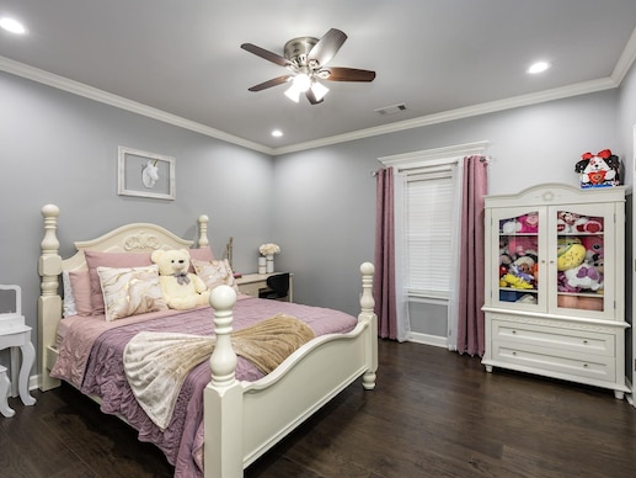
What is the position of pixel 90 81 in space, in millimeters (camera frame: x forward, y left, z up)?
(2934, 2041, 1402)

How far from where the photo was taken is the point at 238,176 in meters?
4.65

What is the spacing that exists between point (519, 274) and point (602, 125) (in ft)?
4.99

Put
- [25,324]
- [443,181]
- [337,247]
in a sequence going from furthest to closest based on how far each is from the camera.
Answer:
[337,247], [443,181], [25,324]

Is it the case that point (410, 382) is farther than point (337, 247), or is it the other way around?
point (337, 247)

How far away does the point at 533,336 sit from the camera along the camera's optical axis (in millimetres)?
3044

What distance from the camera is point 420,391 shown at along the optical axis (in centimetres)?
281

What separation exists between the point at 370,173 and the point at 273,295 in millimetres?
2077

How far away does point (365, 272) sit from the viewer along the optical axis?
2.81 meters

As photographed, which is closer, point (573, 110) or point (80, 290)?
point (80, 290)

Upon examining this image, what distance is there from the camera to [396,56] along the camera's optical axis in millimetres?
2628

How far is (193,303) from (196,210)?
1.50m

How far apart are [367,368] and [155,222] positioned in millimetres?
2695

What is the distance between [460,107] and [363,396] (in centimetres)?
309

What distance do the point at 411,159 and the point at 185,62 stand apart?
2.63 metres

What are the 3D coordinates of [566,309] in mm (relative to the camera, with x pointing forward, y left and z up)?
(2953, -2122, -608)

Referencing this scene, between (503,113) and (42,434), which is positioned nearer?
(42,434)

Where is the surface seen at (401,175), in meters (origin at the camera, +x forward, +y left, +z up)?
(4.12, -1.00, 0.77)

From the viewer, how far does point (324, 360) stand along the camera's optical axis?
7.38 ft

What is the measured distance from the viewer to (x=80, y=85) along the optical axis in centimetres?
298

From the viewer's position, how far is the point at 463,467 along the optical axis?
6.20 ft

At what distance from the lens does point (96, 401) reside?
7.17 feet

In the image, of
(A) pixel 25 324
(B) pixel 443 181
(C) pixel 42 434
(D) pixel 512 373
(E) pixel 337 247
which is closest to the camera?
(C) pixel 42 434
